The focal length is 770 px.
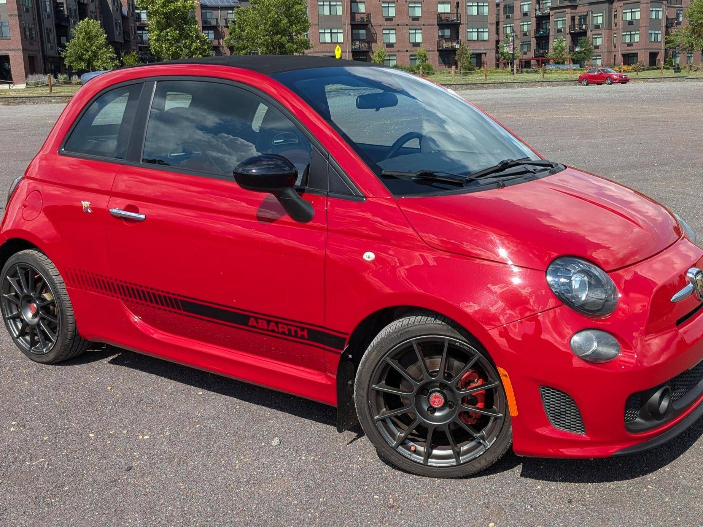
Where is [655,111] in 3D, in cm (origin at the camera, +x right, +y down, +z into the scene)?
(913, -458, 2290)

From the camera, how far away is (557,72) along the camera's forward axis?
71879 millimetres

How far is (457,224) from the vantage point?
3.10 m

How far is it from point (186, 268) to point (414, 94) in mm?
1578

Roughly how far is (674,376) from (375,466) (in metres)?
1.32

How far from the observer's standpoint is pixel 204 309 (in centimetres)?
381

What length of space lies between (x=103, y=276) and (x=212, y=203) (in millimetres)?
930

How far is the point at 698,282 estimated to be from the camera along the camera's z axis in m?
3.25

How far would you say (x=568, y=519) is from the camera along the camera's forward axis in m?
2.96

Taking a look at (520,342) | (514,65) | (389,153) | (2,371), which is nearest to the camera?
(520,342)

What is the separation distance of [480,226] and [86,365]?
111 inches

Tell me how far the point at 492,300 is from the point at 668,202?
6.79 metres

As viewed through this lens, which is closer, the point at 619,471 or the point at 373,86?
the point at 619,471

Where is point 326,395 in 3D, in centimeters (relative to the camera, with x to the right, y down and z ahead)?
(-11, 61, 351)

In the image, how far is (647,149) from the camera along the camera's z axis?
13.8 meters

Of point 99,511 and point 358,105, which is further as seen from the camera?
point 358,105

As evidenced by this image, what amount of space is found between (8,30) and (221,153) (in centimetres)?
8323

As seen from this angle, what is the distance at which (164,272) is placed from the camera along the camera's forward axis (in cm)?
390

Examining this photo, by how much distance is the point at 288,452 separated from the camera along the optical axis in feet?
11.7

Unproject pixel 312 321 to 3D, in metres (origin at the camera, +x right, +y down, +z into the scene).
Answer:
(-0.18, 0.26, 3.44)

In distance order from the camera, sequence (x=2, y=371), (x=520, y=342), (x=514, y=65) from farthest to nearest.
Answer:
(x=514, y=65) → (x=2, y=371) → (x=520, y=342)

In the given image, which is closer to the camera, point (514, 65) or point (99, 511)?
point (99, 511)

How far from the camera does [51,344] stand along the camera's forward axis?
4.65 meters
